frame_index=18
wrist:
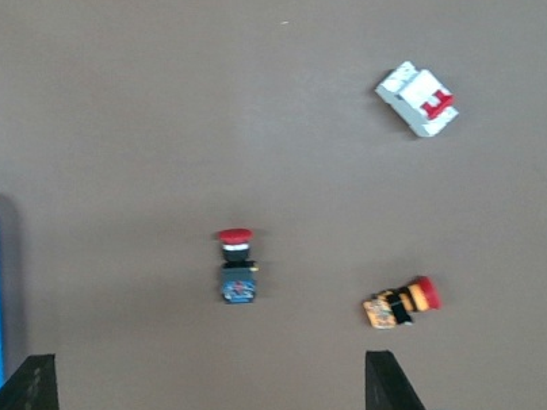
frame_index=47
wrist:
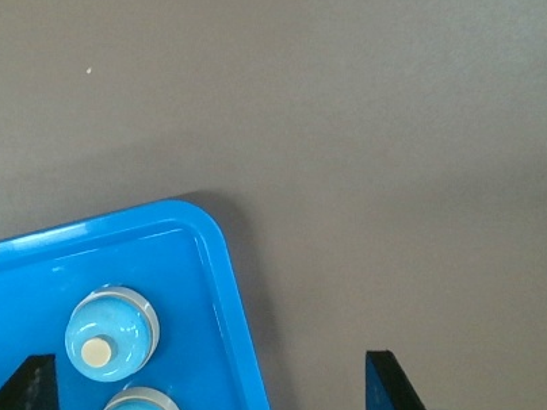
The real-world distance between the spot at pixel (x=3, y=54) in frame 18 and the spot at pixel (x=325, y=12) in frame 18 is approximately 371 mm.
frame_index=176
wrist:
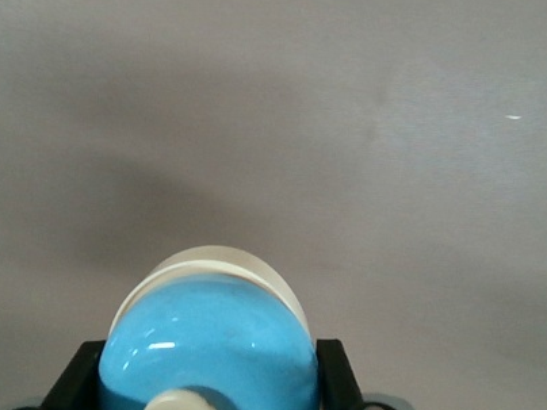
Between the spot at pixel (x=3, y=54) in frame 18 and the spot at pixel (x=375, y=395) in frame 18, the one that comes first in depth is the spot at pixel (x=375, y=395) in frame 18.
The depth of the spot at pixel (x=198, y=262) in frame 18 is 600 mm.
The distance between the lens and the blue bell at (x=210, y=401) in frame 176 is 121 mm.
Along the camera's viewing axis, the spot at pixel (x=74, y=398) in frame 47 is 394 mm out.
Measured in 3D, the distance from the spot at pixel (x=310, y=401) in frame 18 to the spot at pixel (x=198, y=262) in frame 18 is 206 mm.
